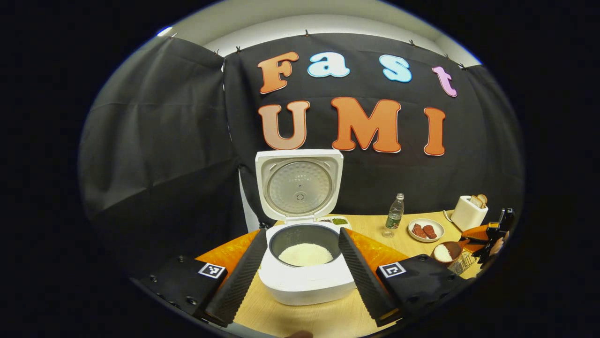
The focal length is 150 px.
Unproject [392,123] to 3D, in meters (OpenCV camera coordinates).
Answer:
(0.441, -0.259, 0.585)

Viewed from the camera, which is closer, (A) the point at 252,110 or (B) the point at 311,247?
(B) the point at 311,247

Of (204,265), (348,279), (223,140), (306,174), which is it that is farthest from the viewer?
(223,140)

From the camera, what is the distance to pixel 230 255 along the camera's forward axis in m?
0.087

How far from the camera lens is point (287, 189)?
1.405 ft

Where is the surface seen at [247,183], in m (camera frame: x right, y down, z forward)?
(-0.378, 0.098, 1.036)

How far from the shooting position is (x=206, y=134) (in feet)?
2.302

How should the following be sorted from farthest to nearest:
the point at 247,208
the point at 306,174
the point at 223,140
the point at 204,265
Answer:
the point at 247,208 > the point at 223,140 > the point at 306,174 > the point at 204,265

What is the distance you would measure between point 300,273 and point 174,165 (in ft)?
2.145

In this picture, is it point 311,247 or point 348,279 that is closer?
point 348,279

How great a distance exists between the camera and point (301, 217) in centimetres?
46.7

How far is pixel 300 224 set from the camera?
453 millimetres

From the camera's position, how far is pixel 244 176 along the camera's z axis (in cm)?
102.3

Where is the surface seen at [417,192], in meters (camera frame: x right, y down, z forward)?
(0.624, 0.127, 0.604)

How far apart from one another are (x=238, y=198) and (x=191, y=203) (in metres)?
0.453

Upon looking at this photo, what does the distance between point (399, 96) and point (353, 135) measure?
0.354 m

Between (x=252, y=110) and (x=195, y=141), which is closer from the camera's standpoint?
(x=195, y=141)

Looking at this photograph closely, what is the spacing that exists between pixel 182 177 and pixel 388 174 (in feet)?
3.226

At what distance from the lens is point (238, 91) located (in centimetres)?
86.6

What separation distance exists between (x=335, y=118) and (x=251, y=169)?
67.2 centimetres

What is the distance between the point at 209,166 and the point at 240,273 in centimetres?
79.4

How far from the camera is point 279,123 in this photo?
0.837 m

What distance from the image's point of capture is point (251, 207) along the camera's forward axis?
108.9 cm
